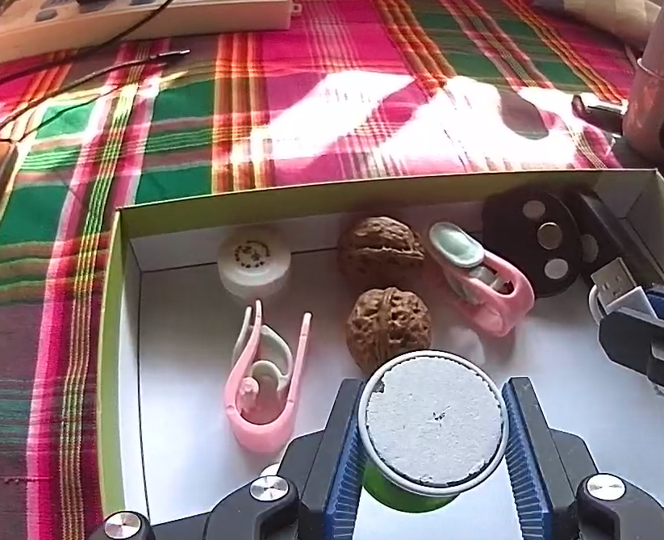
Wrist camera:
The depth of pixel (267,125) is 10.0 in.
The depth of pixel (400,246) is 6.8 in.
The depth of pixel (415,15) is 14.6 in.
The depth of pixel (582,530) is 2.6 in.
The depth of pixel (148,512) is 5.2 in.
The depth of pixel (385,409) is 4.1 in.
